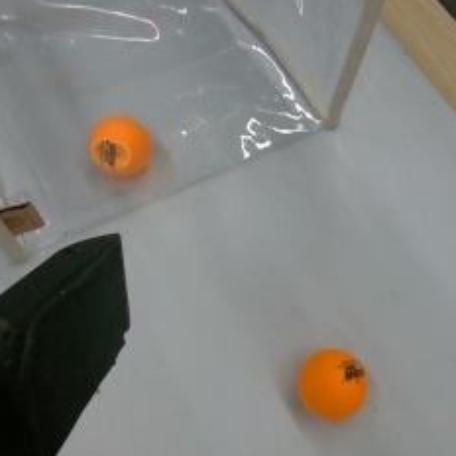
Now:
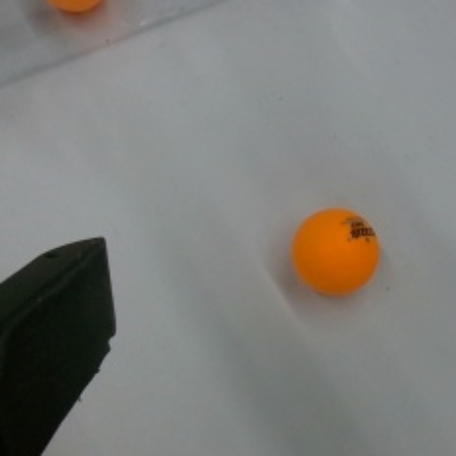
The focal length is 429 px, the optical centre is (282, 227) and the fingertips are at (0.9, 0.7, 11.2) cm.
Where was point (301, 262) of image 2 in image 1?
[306, 394]
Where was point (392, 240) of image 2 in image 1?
[379, 371]
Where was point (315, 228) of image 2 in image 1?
[317, 367]
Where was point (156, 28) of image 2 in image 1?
[197, 184]
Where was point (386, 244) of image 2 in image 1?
[374, 375]
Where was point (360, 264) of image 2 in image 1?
[352, 401]
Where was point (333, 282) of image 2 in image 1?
[330, 413]
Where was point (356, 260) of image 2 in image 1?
[349, 398]
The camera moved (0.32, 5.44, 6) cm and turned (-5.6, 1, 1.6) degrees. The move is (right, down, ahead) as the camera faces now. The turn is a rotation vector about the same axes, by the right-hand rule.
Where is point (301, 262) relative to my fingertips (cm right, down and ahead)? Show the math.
Match in image 1: (306, 394)
Lens distortion: small
Without the rotation = (306, 394) rotated by (5.6, -1, -1.6) degrees = (302, 347)
Parallax in y = 347 - 262 = 85 px
Pixels from centre = 347 - 227 = 120 px
Depth = (focal length * move down - pixels from centre * move ahead) / parallax = (429 * 5.44 - 120 * 6) / 85 = (2333.76 - 720) / 85 = 1613.76 / 85 = 19.0 cm
Right of the camera = (x - centre x) * depth / focal length = (301 - 282) * 19.0 / 429 = 0.8 cm
Down from the camera = (y - centre y) * depth / focal length = (262 - 227) * 19.0 / 429 = 1.6 cm
Offset = (right, down, depth) - fingertips = (0.8, 1.6, 19.0) - (0.9, 0.7, 11.2) = (-0.1, 0.9, 7.8) cm
Between the fingers? no
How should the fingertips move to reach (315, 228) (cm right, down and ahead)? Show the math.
Match in image 1: (317, 367)
Lens distortion: small
Without the rotation = (317, 367) rotated by (5.6, -1, -1.6) degrees = (312, 321)
Parallax in y = 321 - 228 = 93 px
Pixels from centre = 321 - 227 = 94 px
Depth = (focal length * move down - pixels from centre * move ahead) / parallax = (429 * 5.44 - 94 * 6) / 93 = (2333.76 - 564) / 93 = 1769.76 / 93 = 19.0 cm
Right of the camera = (x - centre x) * depth / focal length = (315 - 282) * 19.0 / 429 = 1.5 cm
Down from the camera = (y - centre y) * depth / focal length = (228 - 227) * 19.0 / 429 = 0.0 cm
Offset = (right, down, depth) - fingertips = (1.5, 0.0, 19.0) - (0.9, 0.7, 11.2) = (0.6, -0.7, 7.8) cm
Between the fingers? no
